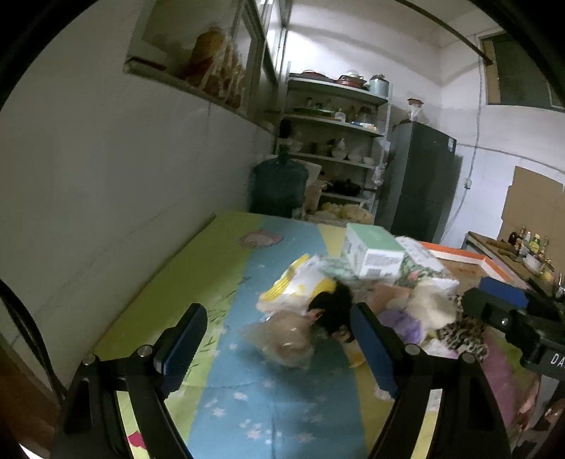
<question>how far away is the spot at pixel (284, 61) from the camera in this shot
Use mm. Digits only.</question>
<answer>1664</answer>
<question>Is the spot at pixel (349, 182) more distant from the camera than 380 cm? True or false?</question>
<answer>false</answer>
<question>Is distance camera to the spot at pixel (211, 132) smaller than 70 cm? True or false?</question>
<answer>true</answer>
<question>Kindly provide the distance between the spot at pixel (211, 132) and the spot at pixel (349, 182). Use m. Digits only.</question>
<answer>1.898</answer>
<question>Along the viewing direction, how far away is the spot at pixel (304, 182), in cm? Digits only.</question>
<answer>101.9</answer>
